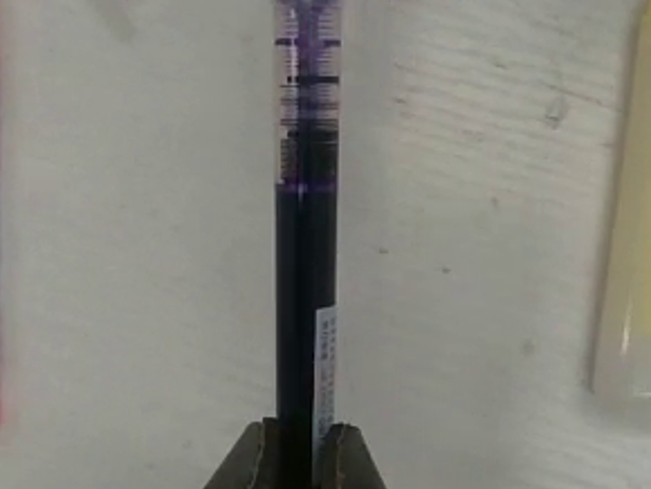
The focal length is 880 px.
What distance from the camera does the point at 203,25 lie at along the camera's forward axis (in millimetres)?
193

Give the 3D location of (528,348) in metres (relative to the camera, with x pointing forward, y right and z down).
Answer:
(0.185, 0.043, 0.022)

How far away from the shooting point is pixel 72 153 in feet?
0.650

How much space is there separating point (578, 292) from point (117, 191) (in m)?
0.102

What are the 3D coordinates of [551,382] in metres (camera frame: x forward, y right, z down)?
(0.184, 0.048, 0.030)

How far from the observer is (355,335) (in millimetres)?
190

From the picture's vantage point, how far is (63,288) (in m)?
0.200

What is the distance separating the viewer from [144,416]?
0.648ft

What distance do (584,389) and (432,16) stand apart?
84mm

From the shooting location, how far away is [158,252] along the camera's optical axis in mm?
196

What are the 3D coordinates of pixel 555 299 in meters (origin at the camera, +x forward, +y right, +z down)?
(0.184, 0.048, 0.012)

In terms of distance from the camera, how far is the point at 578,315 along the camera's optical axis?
0.600 feet

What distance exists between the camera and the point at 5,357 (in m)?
0.202

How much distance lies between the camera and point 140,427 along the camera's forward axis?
0.198m

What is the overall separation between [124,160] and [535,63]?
8.9cm

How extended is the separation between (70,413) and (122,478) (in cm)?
1.9

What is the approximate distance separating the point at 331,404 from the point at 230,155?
0.233 ft

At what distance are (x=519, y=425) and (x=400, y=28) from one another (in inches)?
3.43
